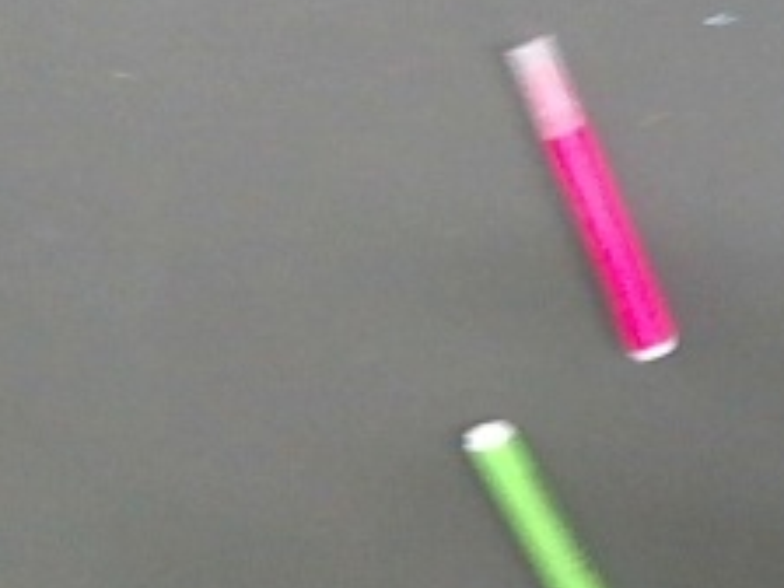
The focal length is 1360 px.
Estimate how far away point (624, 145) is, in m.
0.510
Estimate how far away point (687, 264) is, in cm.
52.5
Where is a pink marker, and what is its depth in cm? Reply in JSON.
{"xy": [572, 148], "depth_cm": 50.2}
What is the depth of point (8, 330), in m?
0.542
